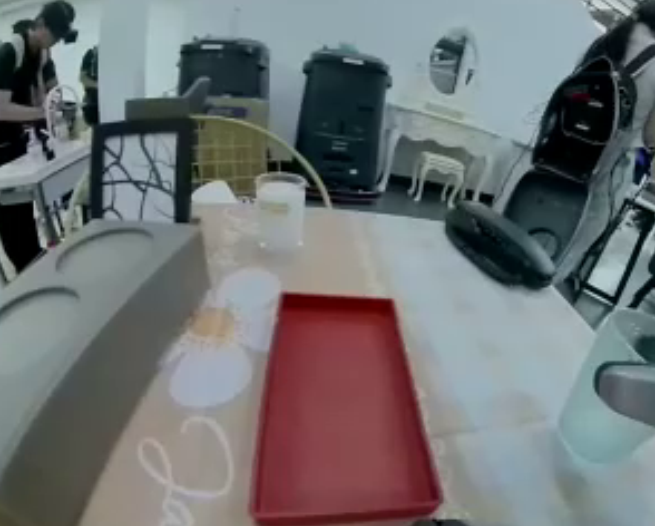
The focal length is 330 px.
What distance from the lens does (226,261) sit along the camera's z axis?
0.386 meters

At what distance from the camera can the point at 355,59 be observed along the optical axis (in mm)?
2203

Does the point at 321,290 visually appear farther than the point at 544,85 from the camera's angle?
No

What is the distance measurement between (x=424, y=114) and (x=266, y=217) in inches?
108.14

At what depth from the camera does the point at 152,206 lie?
366 mm

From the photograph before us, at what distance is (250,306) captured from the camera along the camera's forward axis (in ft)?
1.038

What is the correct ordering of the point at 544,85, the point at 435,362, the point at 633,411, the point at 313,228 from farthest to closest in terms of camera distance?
the point at 544,85 → the point at 313,228 → the point at 435,362 → the point at 633,411

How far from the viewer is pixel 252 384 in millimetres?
235

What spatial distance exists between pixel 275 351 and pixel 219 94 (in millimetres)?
2371

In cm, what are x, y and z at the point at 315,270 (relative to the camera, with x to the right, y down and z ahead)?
(-1.3, 0.8, 37.8)

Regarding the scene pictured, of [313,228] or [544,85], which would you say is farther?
[544,85]

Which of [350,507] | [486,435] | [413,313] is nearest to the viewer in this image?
[350,507]

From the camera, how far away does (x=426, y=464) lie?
0.167m

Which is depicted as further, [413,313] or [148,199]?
[148,199]

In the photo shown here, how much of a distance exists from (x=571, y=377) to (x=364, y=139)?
2.422 metres

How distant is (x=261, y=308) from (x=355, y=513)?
0.205 meters

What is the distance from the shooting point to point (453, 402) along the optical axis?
0.221m

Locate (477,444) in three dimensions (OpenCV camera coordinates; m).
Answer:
(0.097, 0.121, 0.186)

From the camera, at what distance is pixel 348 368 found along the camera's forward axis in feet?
0.814

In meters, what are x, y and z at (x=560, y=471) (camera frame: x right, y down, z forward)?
(0.155, 0.139, 0.161)

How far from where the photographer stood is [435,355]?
0.876 ft

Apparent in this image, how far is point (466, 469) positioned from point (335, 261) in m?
0.275

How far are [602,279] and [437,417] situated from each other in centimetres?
264.5
